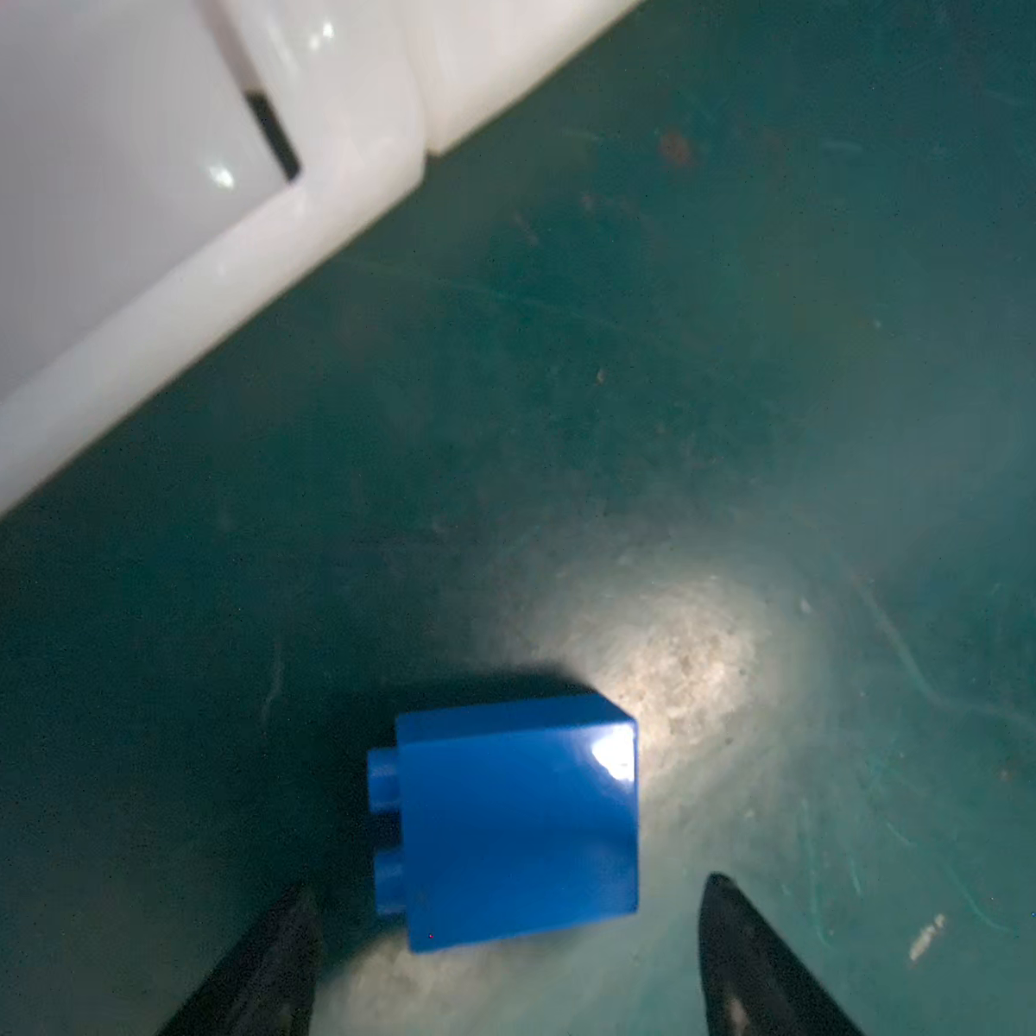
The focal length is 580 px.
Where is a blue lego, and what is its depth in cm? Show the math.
Location: (508, 782)
Edge pixels: (401, 834), (637, 808)
Size in the image = √((637 − 401)² + (834 − 808)²) = 237 px
Real size ≈ 3.8 cm
Distance from the camera = focal length × real size ÷ size in the image = 580 × 3.8 ÷ 237 = 9.3 cm
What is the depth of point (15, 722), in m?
0.089
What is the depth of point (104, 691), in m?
0.091
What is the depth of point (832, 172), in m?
0.109
